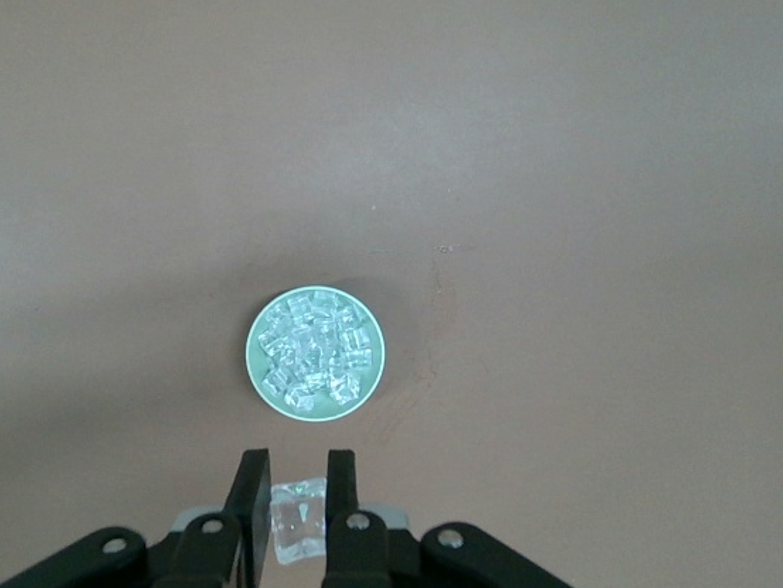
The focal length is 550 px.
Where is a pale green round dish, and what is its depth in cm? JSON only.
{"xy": [325, 412], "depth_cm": 54.8}
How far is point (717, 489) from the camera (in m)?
0.61
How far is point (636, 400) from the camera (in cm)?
59.6
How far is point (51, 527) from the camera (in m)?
0.60
